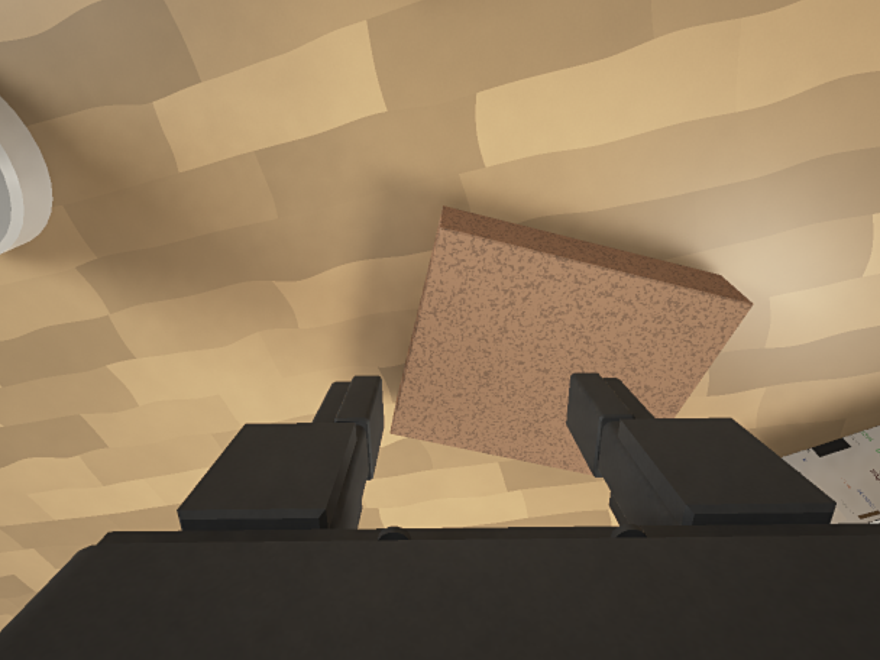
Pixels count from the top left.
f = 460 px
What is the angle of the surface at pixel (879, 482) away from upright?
approx. 0 deg
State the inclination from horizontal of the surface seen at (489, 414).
approx. 0 deg
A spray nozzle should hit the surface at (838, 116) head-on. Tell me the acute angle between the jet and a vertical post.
approx. 0 deg
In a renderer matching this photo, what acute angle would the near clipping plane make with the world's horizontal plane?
approx. 31 deg
